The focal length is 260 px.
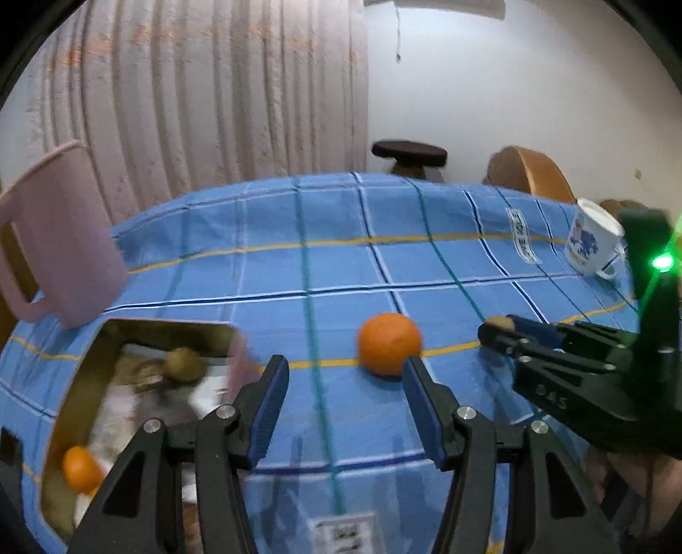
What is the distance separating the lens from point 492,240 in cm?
31.3

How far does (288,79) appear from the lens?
1.089 metres

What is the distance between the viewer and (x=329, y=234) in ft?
1.009

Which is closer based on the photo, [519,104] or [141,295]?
[141,295]

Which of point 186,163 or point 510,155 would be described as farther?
point 510,155

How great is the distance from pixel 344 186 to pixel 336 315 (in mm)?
179

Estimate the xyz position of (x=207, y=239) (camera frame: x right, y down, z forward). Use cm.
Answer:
(-17.2, -6.9, 29.7)

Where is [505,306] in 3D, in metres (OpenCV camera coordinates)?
(0.166, 0.013, 0.231)

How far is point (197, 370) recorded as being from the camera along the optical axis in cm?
16.7

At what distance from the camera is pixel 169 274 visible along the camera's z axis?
0.271 m

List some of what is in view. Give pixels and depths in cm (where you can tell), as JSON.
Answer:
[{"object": "dark stool", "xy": [409, 154], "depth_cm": 171.4}, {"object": "open tin box", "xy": [171, 326], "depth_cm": 16.2}, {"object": "white mug", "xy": [593, 241]}, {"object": "pink pitcher", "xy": [60, 247]}, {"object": "orange", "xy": [390, 343], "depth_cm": 16.2}, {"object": "small fruit", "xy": [501, 322], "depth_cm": 17.6}]

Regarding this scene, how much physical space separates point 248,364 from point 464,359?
0.523 feet

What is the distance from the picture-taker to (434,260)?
28.5 centimetres

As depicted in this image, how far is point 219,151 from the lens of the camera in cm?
95.4

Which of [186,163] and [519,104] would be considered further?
[519,104]

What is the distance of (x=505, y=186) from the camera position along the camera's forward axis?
4.193 ft

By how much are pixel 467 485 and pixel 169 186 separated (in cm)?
114.1

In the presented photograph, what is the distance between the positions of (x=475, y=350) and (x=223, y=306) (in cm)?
23.0
